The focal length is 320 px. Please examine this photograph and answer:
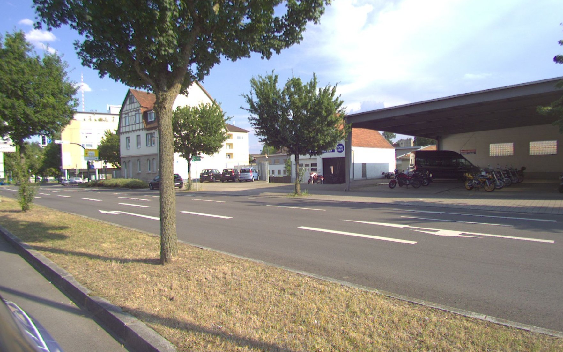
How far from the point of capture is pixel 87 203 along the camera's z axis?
18034 mm

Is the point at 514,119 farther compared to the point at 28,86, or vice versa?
the point at 514,119

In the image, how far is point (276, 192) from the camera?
74.4 feet

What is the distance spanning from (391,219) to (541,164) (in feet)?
92.5

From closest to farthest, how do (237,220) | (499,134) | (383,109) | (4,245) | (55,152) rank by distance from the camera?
(4,245), (237,220), (383,109), (499,134), (55,152)

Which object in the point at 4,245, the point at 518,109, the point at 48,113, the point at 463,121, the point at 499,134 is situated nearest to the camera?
the point at 4,245

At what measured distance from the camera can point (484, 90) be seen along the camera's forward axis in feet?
50.1

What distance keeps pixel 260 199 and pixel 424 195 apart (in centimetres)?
897

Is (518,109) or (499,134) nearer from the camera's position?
(518,109)

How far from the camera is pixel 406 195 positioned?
1739cm

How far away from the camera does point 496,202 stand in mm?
13258

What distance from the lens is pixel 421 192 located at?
725 inches

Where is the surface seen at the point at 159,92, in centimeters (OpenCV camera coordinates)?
(-163, -109, 426)

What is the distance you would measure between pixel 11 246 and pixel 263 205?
953 centimetres

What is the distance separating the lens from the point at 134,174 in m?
40.7

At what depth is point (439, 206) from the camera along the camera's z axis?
12668mm

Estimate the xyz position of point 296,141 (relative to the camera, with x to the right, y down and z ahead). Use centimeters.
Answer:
(91, -196, 1857)

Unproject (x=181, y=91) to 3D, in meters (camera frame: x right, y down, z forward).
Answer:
(-1.42, -1.15, 4.49)

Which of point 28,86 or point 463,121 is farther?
point 463,121

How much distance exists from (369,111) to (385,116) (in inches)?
39.7

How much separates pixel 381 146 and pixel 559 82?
2684 cm

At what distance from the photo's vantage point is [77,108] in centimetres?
1287

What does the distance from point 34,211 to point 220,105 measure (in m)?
16.7
